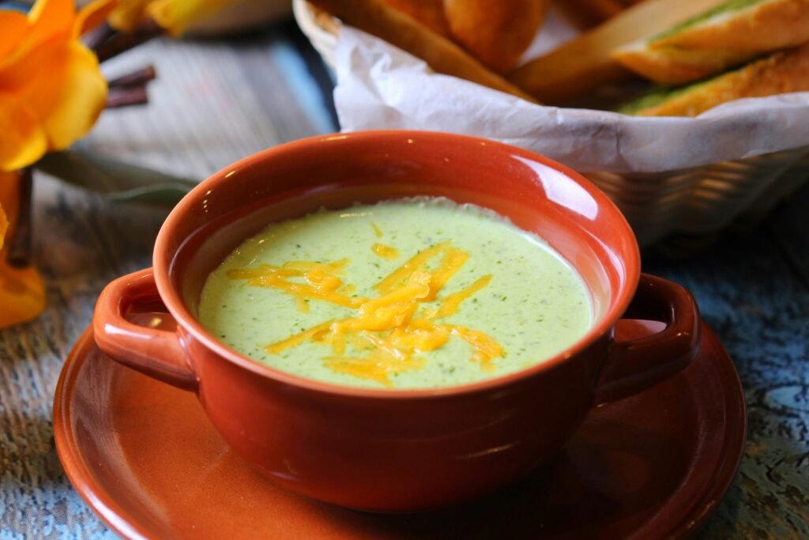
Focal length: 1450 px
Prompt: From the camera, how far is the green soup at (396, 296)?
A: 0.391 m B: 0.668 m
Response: A: 0.391 m

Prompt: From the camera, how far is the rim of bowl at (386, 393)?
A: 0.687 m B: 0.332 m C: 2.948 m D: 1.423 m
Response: B: 0.332 m

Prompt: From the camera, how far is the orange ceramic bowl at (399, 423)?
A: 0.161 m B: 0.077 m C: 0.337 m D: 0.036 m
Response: C: 0.337 m

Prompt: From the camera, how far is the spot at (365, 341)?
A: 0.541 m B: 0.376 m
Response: B: 0.376 m

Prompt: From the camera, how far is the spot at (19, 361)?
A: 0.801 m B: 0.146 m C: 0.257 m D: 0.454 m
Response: D: 0.454 m

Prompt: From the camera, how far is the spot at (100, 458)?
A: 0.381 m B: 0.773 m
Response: A: 0.381 m

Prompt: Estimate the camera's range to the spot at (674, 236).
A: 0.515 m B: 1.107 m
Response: A: 0.515 m

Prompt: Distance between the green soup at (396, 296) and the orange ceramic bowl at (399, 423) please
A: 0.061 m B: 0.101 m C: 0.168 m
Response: A: 0.061 m

